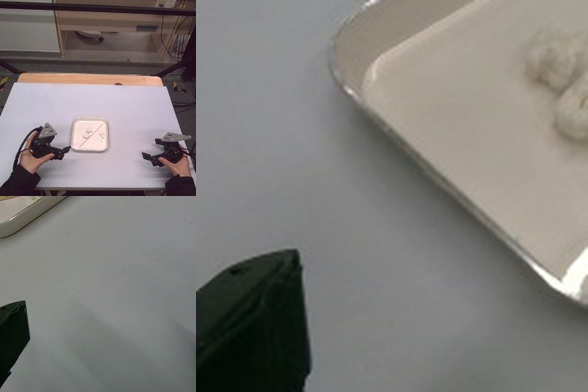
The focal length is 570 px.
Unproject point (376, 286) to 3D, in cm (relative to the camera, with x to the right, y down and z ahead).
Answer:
(-0.4, 2.7, 17.0)

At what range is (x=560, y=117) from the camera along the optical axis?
18.4cm

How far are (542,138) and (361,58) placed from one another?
0.072m

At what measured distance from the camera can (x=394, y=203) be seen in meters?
0.186

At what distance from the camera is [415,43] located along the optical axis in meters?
0.224

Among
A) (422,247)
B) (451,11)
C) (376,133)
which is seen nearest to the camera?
(422,247)

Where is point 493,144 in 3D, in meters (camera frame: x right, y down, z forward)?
(0.035, -0.018, 0.193)

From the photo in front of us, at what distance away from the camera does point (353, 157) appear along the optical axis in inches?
7.82

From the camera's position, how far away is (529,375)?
14.8cm

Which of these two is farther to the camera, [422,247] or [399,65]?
[399,65]

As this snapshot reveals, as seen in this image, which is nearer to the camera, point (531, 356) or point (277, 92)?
point (531, 356)

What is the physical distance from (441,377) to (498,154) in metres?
0.078

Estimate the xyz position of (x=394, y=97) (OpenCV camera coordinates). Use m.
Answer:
(0.002, -0.035, 0.210)

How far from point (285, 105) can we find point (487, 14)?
88mm

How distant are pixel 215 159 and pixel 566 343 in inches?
5.15

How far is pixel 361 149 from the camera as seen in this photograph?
0.656 ft

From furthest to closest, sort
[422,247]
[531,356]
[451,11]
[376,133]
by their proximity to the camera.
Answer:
[451,11], [376,133], [422,247], [531,356]

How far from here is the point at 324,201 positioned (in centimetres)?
18.9

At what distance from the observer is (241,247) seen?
18.3 centimetres

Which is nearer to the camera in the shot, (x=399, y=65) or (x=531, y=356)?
(x=531, y=356)

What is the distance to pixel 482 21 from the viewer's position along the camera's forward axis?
0.746 feet

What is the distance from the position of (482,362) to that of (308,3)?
0.547 feet
